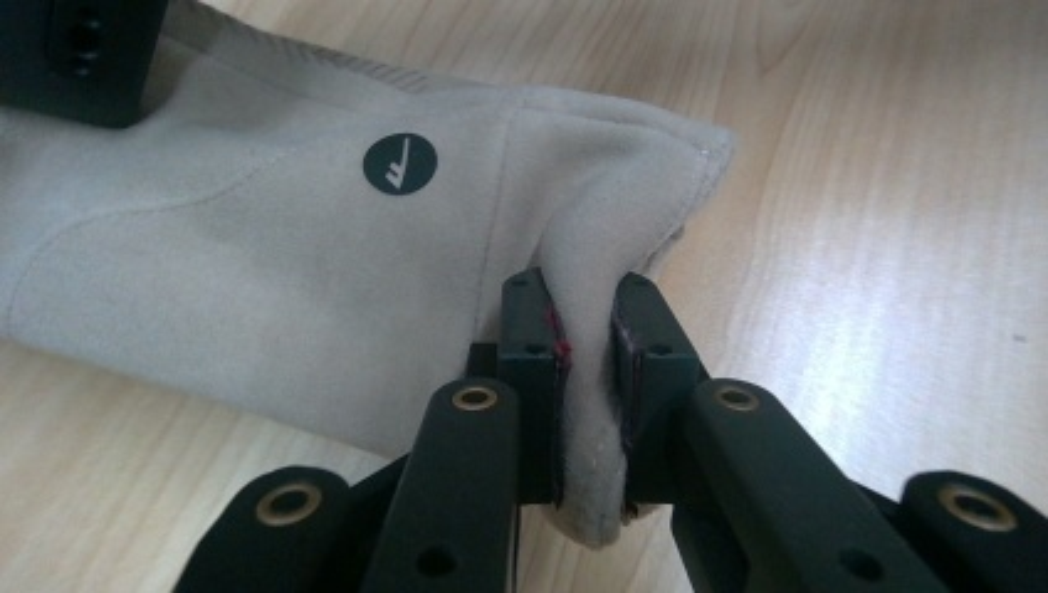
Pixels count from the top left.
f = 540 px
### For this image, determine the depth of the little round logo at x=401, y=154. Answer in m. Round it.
0.14 metres

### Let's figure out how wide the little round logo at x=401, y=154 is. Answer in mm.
18 millimetres

